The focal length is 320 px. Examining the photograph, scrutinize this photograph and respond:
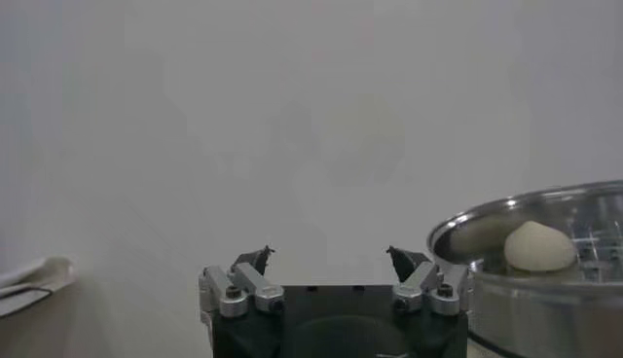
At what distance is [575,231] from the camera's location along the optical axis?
415mm

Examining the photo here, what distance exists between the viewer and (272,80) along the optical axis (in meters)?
0.602

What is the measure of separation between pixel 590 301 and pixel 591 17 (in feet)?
2.106

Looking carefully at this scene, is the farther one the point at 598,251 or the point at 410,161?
the point at 410,161

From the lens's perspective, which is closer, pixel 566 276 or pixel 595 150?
pixel 566 276

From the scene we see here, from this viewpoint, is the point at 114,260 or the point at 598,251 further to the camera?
the point at 114,260

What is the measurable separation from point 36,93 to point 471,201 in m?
0.858

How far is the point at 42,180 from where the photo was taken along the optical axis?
1.998ft

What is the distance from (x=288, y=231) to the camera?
63.1cm

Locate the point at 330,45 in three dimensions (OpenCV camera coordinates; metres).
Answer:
(0.033, -0.252, 0.597)

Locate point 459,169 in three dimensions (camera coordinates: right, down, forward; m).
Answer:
(0.287, -0.021, 0.625)

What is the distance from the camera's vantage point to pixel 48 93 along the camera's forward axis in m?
0.594

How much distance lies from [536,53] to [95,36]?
2.719 feet

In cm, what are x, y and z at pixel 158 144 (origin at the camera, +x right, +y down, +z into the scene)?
(-29.5, -6.8, 60.8)

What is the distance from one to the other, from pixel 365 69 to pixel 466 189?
0.306m

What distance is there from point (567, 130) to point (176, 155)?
0.759m

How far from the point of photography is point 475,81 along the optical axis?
608 mm

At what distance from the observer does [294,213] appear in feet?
2.059

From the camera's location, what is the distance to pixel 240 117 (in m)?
0.607

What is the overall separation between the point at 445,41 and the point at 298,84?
0.289 meters

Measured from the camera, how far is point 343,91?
0.606 meters
